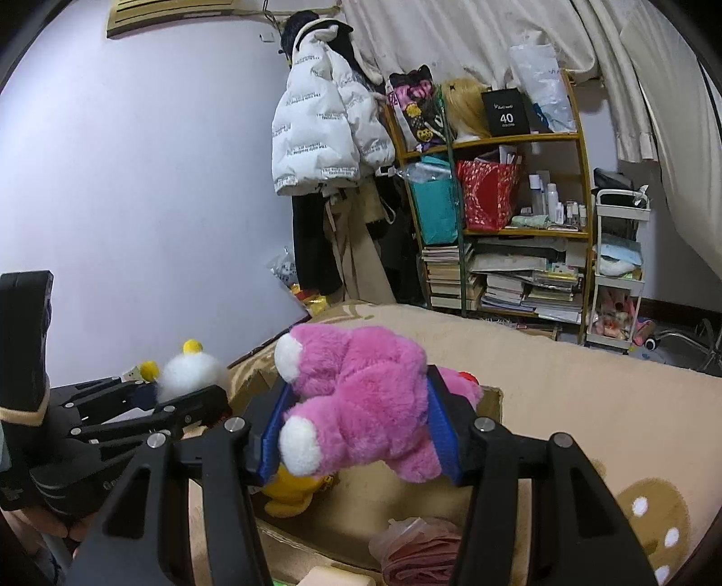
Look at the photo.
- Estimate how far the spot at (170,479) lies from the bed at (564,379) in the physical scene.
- Just about 40.1 cm.
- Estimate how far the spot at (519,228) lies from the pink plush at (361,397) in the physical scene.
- Just about 96.7 cm.
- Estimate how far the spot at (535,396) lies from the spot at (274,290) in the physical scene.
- Just about 124.4 cm.
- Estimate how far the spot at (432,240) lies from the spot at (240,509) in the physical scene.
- Just about 107.5 cm.
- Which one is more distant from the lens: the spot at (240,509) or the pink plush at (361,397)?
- The pink plush at (361,397) lies farther out.
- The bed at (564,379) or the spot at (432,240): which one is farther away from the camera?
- the spot at (432,240)
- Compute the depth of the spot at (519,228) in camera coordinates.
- It's roughly 83.7 cm from the lens.
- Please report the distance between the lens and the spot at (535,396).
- Somewhere near 28.2 cm.
